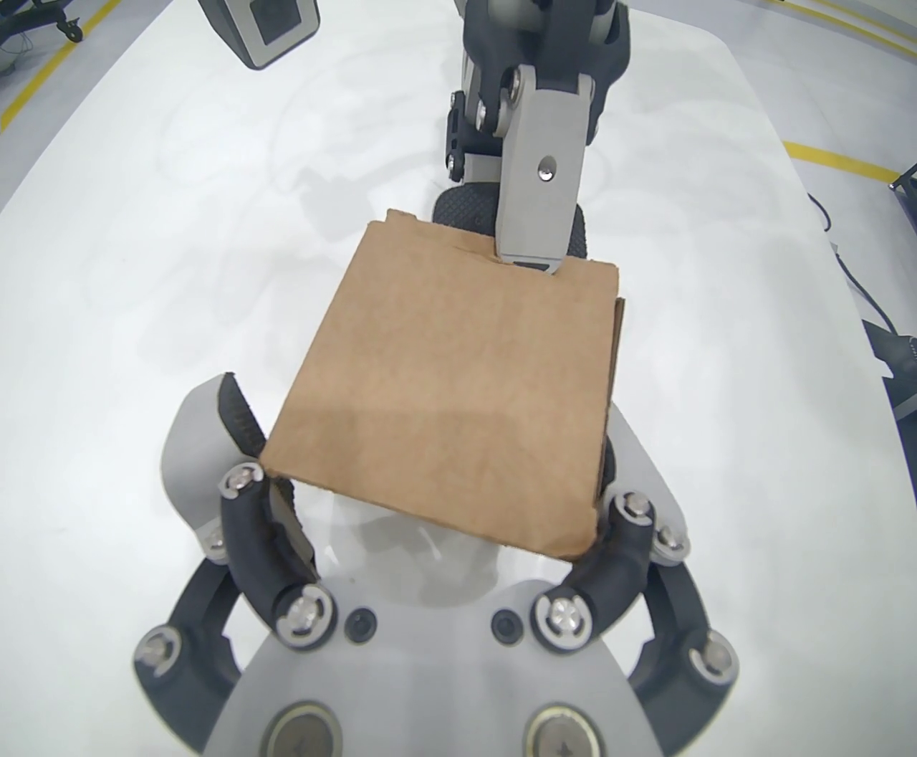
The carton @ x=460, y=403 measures 0.082 m across.
